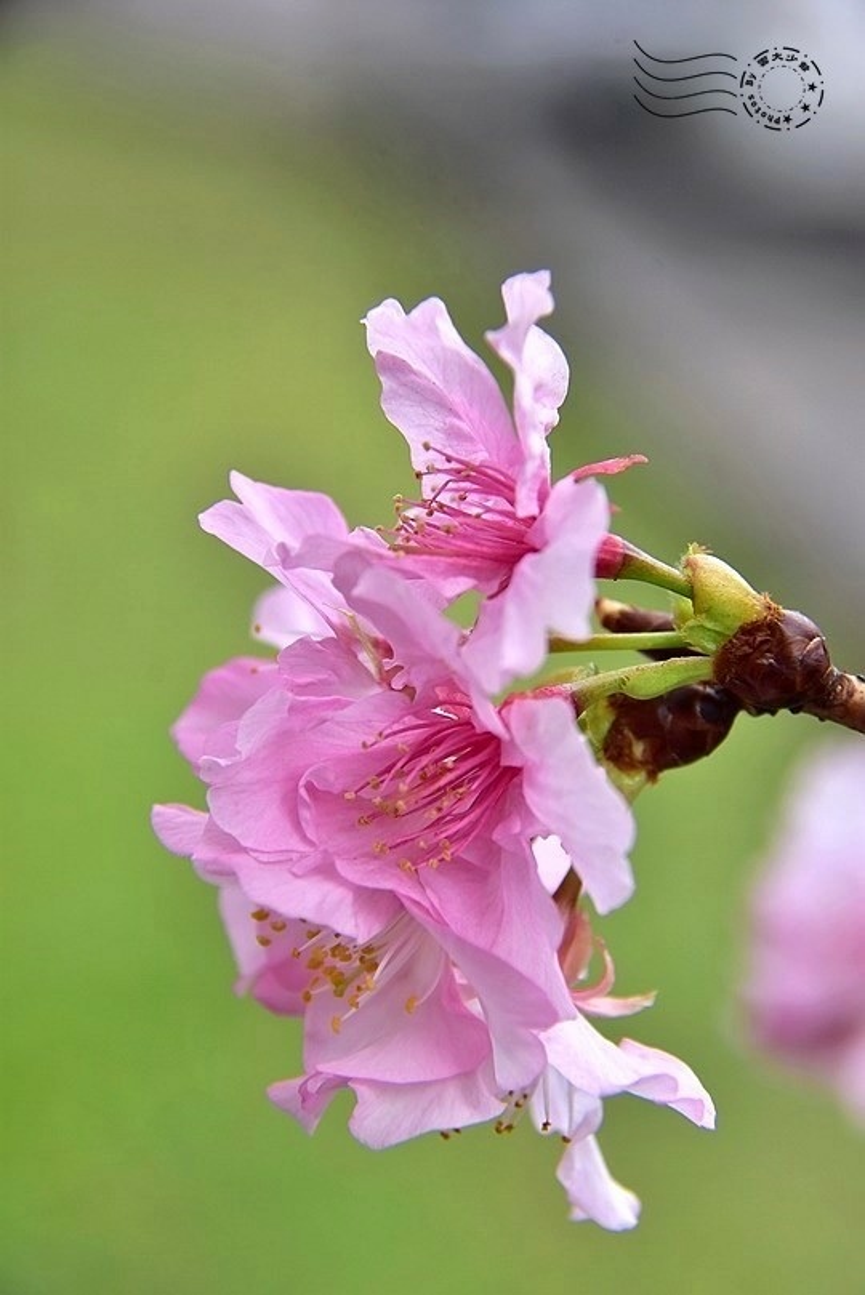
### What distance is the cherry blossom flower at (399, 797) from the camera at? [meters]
The cherry blossom flower at (399, 797) sits about 0.168 m away.

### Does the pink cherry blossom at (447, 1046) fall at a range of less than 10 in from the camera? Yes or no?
Yes

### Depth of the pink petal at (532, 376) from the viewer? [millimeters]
I'd say 160 mm.

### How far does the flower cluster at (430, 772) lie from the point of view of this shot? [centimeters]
About 16.9 cm.

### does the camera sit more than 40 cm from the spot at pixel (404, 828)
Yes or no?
No

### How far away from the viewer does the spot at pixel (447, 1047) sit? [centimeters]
I'd estimate 16.8 cm.

